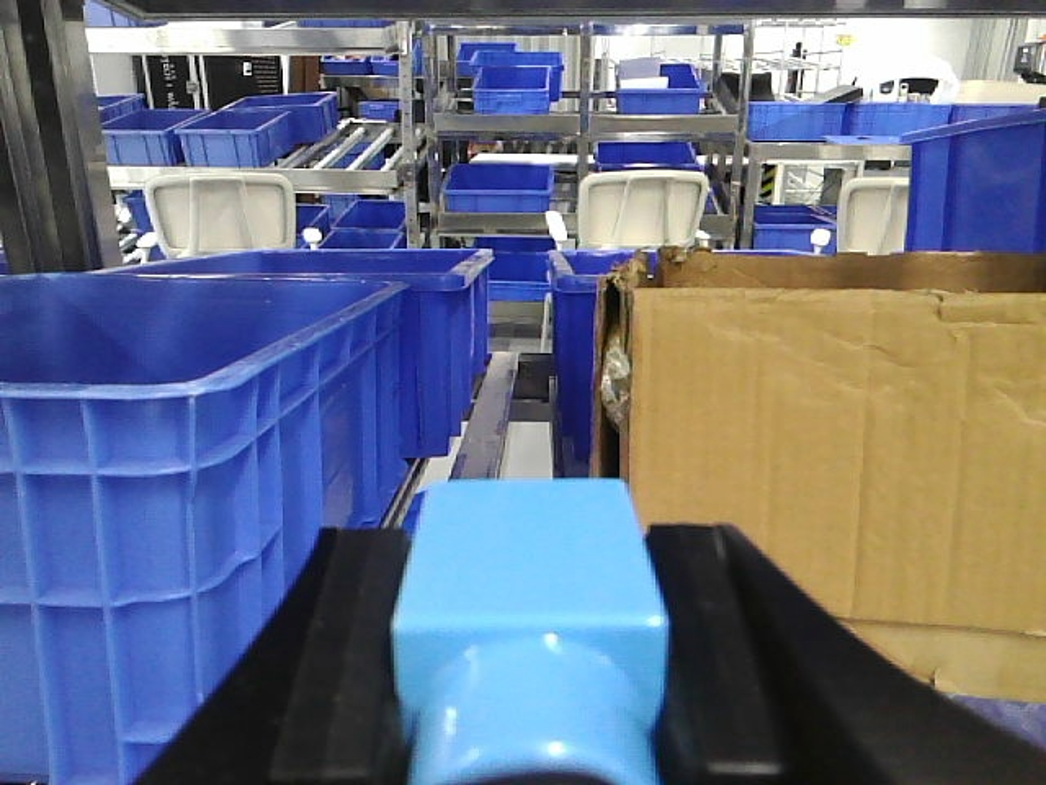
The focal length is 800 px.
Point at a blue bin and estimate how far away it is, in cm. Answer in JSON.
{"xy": [182, 473], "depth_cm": 29.0}
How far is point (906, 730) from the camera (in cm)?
6.9
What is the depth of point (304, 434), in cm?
39.8
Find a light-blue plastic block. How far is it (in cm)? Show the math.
Pixel: (528, 605)
Edges: (393, 632), (667, 632)
Size in pixels = 667 - 393 = 274 px
True size ≈ 2.9 cm
Depth = focal length × true size / size in pixels = 800 × 2.9 / 274 = 8.5 cm
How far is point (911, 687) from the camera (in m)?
0.076
